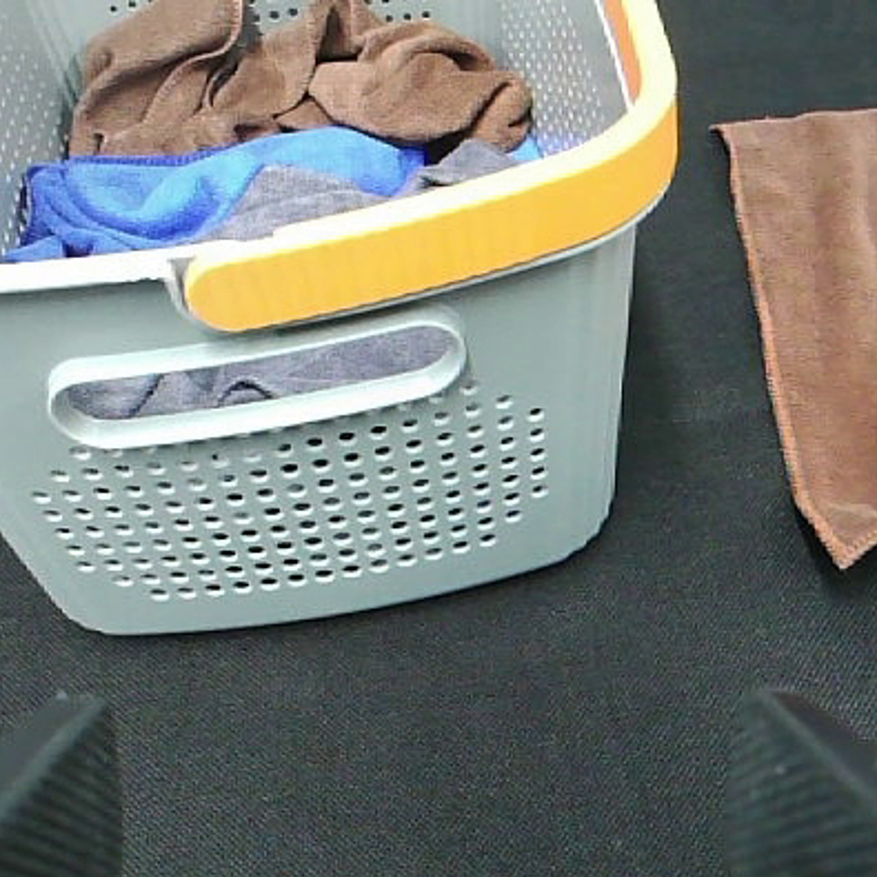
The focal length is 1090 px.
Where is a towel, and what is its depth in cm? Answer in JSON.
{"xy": [180, 78], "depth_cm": 57.6}
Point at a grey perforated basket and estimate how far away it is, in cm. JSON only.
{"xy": [436, 478], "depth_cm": 37.2}
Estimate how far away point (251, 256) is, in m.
0.28
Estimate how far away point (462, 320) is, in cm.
31.7
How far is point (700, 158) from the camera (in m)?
0.60
